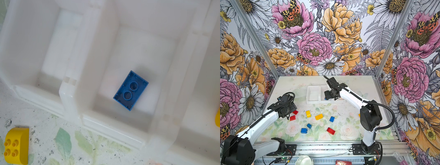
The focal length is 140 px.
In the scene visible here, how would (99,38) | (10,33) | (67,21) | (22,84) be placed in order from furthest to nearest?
(67,21), (22,84), (10,33), (99,38)

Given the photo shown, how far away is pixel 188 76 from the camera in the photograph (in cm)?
13.8

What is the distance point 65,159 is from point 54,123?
0.209ft

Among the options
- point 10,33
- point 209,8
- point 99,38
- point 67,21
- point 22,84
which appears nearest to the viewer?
point 209,8

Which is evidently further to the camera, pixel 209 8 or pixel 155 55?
pixel 155 55

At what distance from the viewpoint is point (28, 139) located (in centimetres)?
26.0

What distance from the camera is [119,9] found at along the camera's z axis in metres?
0.207

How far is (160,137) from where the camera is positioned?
139mm

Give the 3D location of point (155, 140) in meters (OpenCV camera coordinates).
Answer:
(0.051, 0.062, 0.146)

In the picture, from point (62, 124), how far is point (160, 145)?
175mm

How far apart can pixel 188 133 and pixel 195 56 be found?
0.115 m

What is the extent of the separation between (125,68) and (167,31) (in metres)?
0.080

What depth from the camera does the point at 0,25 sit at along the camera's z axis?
314 millimetres

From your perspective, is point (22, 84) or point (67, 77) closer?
point (67, 77)

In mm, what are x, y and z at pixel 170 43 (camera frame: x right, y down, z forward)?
(96, -57, 223)

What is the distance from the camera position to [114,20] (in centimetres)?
21.5

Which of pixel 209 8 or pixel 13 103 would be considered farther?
pixel 13 103

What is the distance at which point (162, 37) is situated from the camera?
0.227 m

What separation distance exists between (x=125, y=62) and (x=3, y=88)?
0.813ft

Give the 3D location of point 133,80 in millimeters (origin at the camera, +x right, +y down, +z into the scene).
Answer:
(37, -1, 208)

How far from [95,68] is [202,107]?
0.168 meters

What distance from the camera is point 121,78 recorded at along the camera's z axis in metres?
0.233

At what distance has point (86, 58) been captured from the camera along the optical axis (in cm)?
16.9
